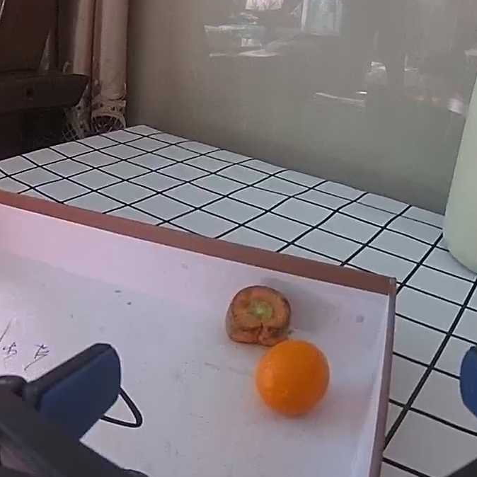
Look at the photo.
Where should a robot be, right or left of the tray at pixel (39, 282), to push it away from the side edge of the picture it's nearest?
Left
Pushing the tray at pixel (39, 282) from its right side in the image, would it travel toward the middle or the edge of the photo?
The edge
